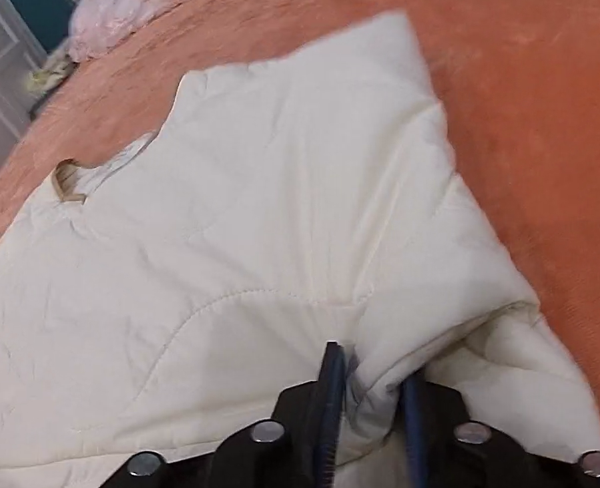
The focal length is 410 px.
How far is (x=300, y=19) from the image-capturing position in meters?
0.404

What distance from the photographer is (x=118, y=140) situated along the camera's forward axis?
0.421m

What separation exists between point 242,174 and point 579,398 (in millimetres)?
166

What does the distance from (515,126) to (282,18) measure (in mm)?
358

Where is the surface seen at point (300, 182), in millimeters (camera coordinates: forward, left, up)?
(166, 0, 25)

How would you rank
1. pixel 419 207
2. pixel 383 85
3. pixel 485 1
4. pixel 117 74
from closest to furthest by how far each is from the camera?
1. pixel 419 207
2. pixel 383 85
3. pixel 485 1
4. pixel 117 74

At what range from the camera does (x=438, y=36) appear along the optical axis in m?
0.260

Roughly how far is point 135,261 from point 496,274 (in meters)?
0.177

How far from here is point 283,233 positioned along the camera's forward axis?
15.7 cm

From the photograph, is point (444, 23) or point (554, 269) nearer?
point (554, 269)

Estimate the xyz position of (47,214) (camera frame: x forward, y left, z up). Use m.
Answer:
(0.336, 0.241, 0.028)

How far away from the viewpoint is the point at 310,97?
0.195 m

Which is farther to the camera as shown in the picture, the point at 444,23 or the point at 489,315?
the point at 444,23

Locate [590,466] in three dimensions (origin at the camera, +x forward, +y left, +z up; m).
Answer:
(0.054, -0.052, -0.042)

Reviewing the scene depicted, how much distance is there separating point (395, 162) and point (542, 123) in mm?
91

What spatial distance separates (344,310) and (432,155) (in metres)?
0.059

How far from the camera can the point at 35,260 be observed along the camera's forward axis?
0.970 feet

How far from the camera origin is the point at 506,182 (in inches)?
6.19

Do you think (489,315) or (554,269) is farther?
(554,269)

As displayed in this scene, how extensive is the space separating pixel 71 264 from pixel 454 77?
276 mm

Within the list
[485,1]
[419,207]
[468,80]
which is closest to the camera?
[419,207]

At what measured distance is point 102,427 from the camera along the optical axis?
15.2cm

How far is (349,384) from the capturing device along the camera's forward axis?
0.106m
